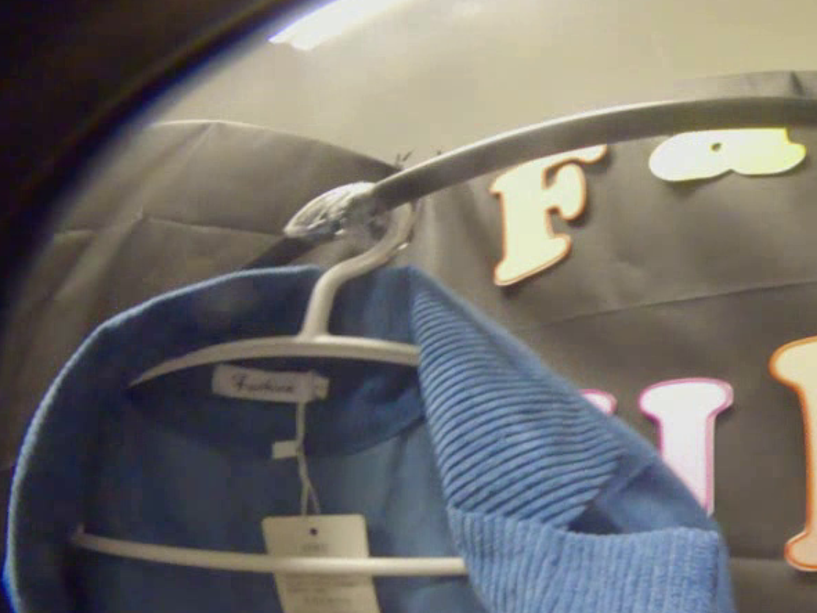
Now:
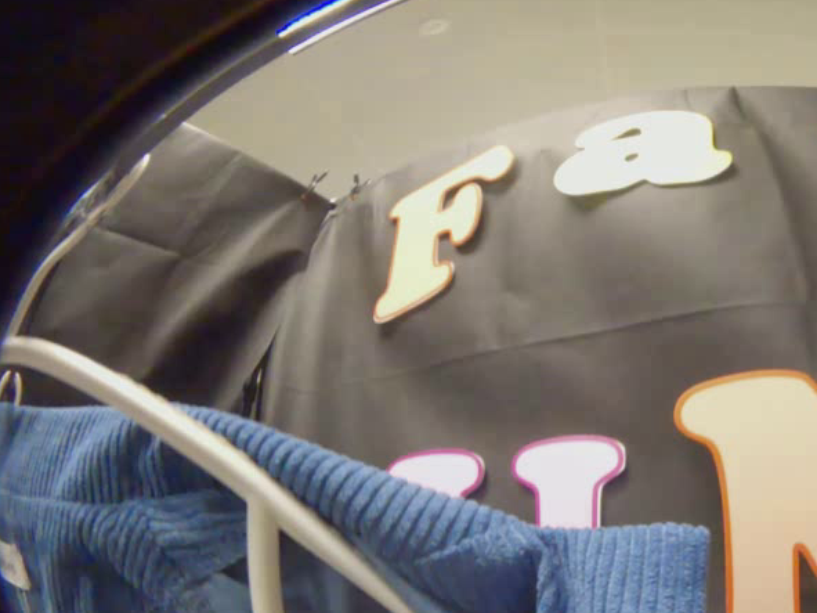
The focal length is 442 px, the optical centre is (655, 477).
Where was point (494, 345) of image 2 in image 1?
[616, 305]
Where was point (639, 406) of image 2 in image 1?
[740, 357]
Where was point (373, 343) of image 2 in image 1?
[498, 302]
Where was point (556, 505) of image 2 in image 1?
[676, 432]
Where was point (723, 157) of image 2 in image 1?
[797, 149]
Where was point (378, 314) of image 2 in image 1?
[499, 278]
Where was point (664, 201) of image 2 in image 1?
[750, 189]
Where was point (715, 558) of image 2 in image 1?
[798, 474]
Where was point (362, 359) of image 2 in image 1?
[491, 315]
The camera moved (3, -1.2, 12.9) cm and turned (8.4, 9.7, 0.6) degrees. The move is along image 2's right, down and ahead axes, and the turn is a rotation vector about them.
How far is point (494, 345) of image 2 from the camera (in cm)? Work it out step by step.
In image 1: (616, 305)
Lens distortion: too large to triangulate
Depth: about 47.9 cm
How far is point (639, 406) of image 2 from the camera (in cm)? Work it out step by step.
In image 1: (740, 357)
Lens distortion: too large to triangulate
Depth: about 42.0 cm
